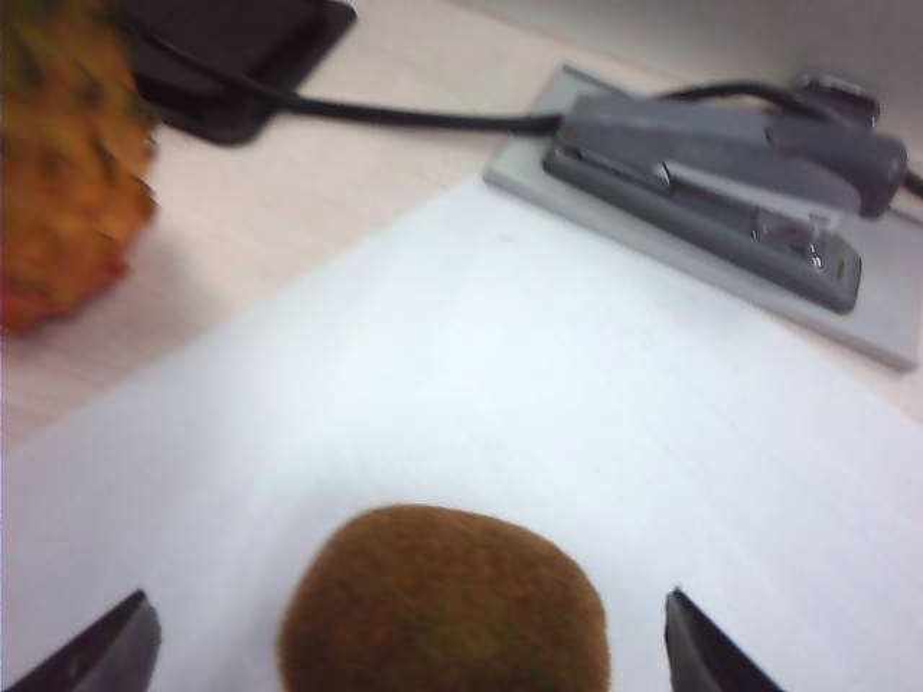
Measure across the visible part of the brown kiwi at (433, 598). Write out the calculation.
True size: about 6.4 cm
Edge pixels: (293, 598), (599, 598)
Size in pixels = 599 - 293 = 306 px
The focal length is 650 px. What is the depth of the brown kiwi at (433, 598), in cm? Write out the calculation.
Distance from the camera = focal length * true size / size in pixels = 650 * 6.4 / 306 = 13.6 cm
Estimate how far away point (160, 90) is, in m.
0.260
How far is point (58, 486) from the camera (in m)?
0.177
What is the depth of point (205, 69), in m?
0.267
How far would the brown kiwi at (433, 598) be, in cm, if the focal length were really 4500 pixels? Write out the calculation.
Distance from the camera = focal length * true size / size in pixels = 4500 * 6.4 / 306 = 94.1 cm
